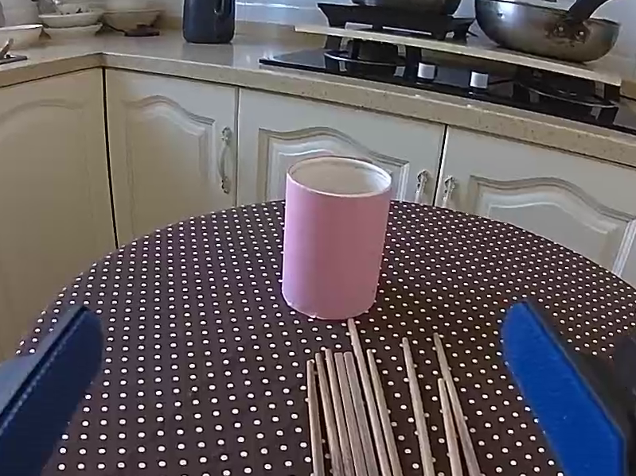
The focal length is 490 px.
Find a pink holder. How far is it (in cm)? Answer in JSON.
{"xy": [337, 245], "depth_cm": 35.7}
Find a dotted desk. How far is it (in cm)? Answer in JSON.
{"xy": [169, 352], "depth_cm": 33.1}
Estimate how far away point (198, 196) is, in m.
1.081
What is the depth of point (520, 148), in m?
0.713
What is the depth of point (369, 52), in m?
0.973
